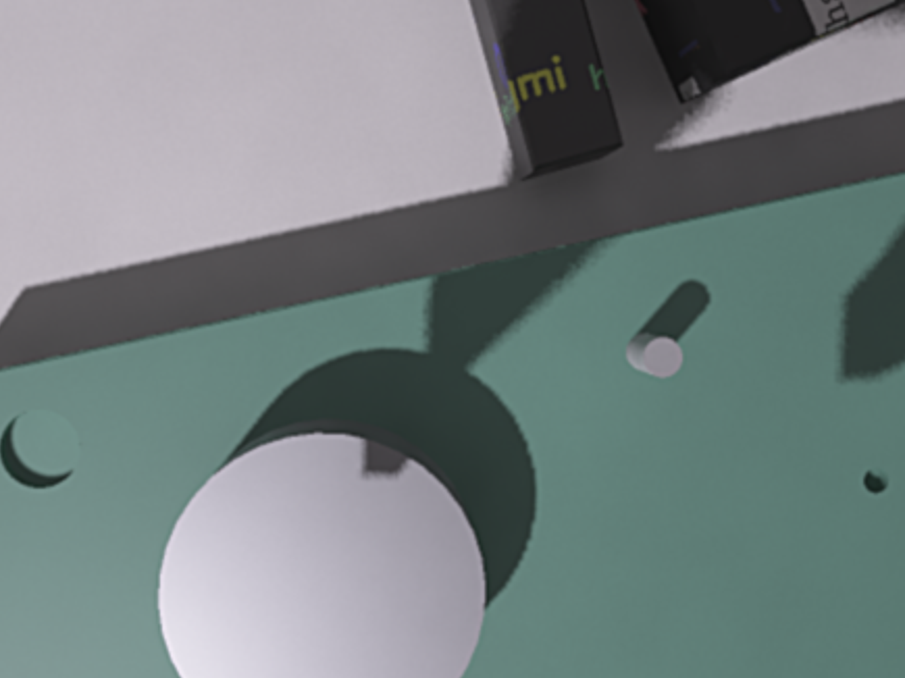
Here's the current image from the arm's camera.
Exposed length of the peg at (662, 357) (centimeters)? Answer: 1.5 centimeters
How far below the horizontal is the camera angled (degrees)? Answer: 86 deg
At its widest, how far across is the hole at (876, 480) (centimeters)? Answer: 0.5 centimeters
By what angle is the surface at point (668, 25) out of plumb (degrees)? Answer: 0 deg
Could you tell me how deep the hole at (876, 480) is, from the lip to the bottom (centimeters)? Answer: 0.4 centimeters
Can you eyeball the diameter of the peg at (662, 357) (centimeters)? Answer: 0.7 centimeters
